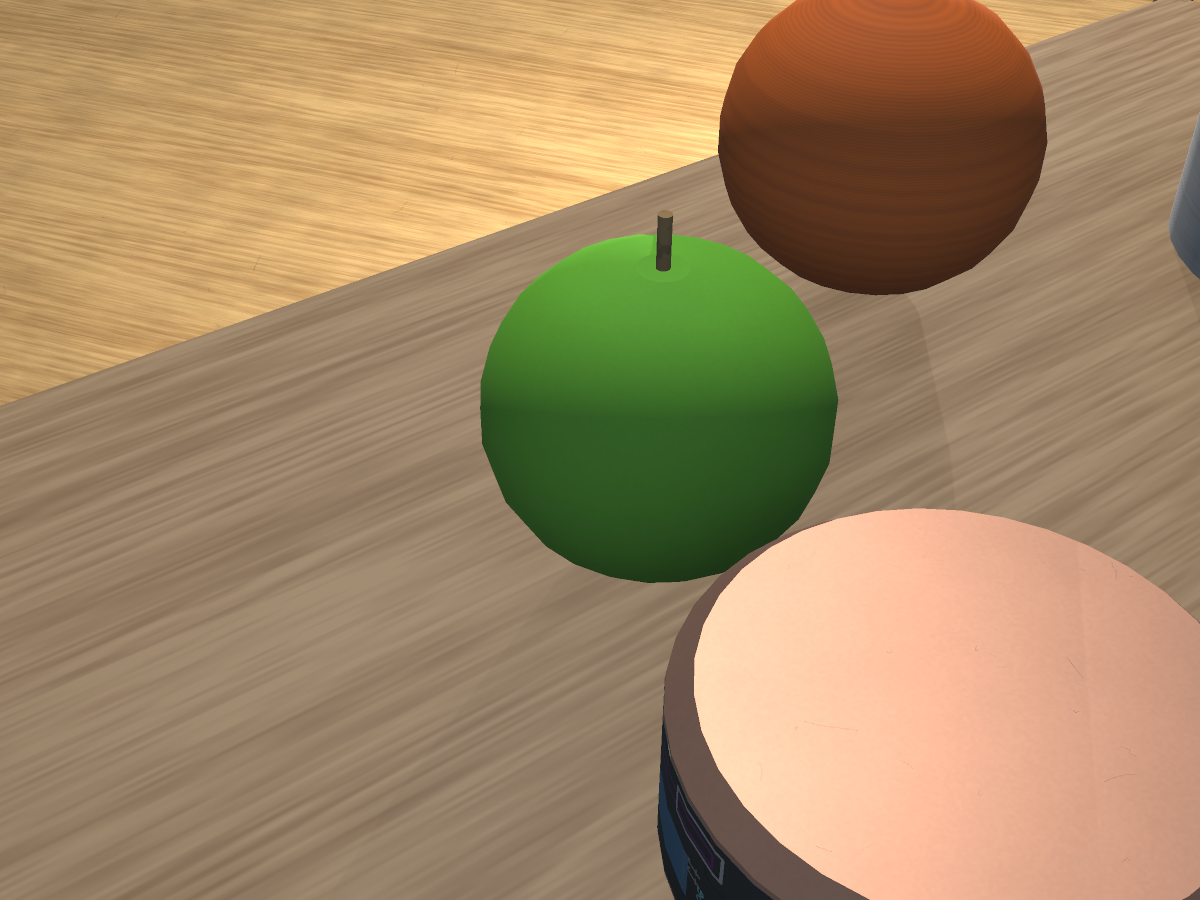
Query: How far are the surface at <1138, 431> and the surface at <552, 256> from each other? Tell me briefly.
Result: roughly 142 millimetres
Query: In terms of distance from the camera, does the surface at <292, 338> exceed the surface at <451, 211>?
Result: No
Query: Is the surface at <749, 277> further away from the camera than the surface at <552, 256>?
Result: No
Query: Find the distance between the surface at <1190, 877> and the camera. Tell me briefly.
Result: 179 millimetres from the camera.
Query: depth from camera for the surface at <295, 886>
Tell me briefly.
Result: Maybe 218 millimetres.
